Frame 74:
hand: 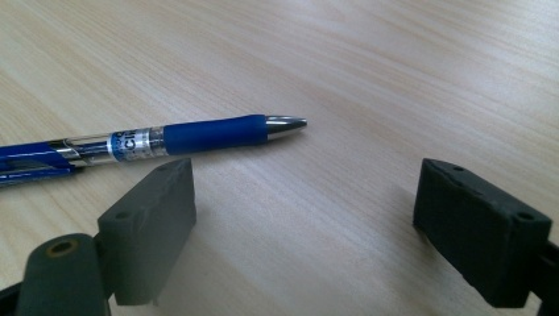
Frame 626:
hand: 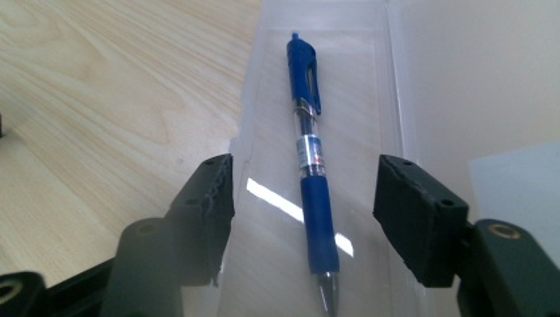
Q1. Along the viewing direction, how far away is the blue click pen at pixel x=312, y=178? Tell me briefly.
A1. Roughly 4.9 inches from the viewpoint.

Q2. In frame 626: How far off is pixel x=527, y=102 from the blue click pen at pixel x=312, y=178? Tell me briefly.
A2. Roughly 4.8 inches.

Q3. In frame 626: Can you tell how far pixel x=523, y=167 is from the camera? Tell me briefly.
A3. It's 5.1 inches away.

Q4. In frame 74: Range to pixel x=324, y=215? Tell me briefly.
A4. Its depth is about 4.1 inches.

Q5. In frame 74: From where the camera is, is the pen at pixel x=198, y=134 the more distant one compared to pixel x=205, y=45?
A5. no

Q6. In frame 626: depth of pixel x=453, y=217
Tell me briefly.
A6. 2.6 inches.

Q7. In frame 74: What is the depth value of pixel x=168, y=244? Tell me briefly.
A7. Looks like 2.9 inches.

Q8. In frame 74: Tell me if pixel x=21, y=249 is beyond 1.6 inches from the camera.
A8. yes

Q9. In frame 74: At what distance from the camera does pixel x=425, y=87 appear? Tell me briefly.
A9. Pixel x=425, y=87 sits about 5.2 inches away.

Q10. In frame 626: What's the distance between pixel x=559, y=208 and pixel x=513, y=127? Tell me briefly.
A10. The distance is about 1.6 inches.

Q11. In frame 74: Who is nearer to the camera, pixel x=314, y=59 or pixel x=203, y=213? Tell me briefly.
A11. Pixel x=203, y=213 is nearer the lens.

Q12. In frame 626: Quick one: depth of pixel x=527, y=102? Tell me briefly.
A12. It's 5.7 inches away.

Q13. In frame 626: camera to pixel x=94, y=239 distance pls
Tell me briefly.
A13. About 5.1 inches from the camera.

